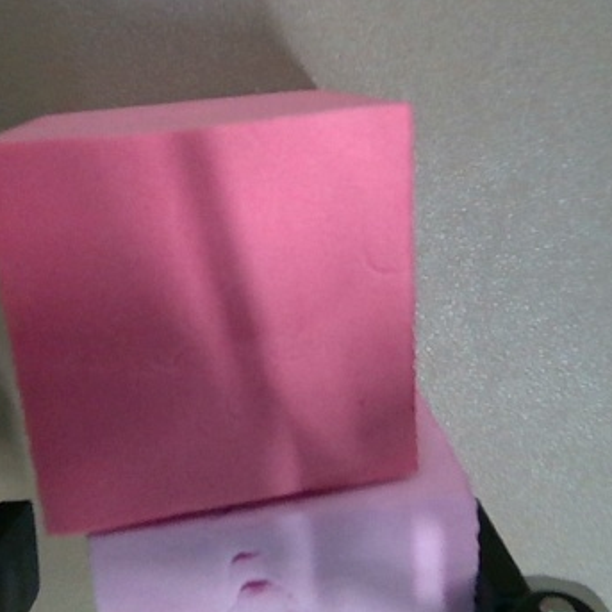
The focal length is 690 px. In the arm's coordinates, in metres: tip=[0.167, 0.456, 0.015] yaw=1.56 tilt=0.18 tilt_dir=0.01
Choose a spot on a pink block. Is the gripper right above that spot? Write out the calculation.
Pink block: at (282, 605)
Going straight down, the gripper lands at: (240, 509)
Error right in the picture ≈ 0.010 m
Error up in the picture ≈ 0.014 m, after correcting for the viewing angle (in raw pixels, the point is below the landing spot)
Picture right, in the arm's axes = (cos(yaw), sin(yaw)) = (cos(1.56), sin(1.56)) = (0.011, 1.000)
Picture up, in the arm's axes = (-sin(yaw), cos(yaw)) = (-1.000, 0.011)
Move = error right × picture right + error up × picture up = 0.010 × (0.011, 1.000) + 0.014 × (-1.000, 0.011) = (-0.014, 0.010) m
Goal = tip + move = (0.167, 0.456) + (-0.014, 0.010) = (0.153, 0.466) m
Distance to move = √((-0.014)² + 0.010²) = 0.017 m
Lined up (within 0.02 m)? 0.017 < 0.02, so yes
